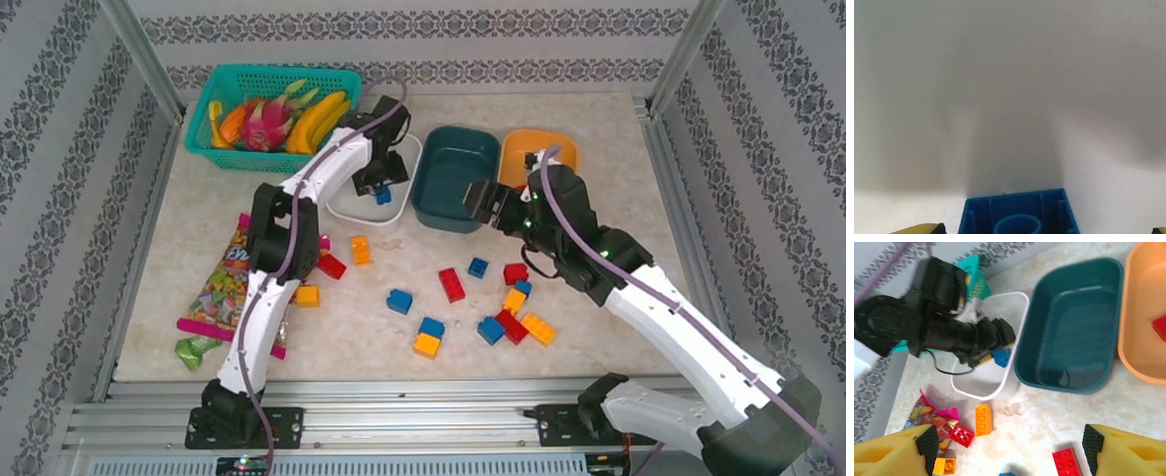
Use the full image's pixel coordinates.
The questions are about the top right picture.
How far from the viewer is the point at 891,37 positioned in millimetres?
99

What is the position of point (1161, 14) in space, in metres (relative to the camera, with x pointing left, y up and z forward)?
(-0.044, 0.030, 0.097)

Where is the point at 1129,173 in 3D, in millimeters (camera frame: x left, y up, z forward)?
(-39, -18, 108)

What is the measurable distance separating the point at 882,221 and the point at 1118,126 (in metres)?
0.080

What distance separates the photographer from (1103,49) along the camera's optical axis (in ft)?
0.326

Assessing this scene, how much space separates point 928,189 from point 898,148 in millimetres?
16

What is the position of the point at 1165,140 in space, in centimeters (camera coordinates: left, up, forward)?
(-5.0, -0.7, 10.5)

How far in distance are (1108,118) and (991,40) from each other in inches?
1.66

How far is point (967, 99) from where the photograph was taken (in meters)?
0.103

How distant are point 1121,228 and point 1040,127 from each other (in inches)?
1.77

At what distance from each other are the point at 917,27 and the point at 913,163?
40mm

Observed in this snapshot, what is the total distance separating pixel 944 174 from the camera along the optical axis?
10.8 centimetres

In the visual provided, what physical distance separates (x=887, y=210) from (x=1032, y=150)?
0.049m

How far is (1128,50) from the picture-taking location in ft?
0.326

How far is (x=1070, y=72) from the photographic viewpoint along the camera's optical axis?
10.1 cm

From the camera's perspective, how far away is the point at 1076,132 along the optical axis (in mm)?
105

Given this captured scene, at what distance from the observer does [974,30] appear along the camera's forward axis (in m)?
0.099

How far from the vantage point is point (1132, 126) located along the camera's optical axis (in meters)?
0.104
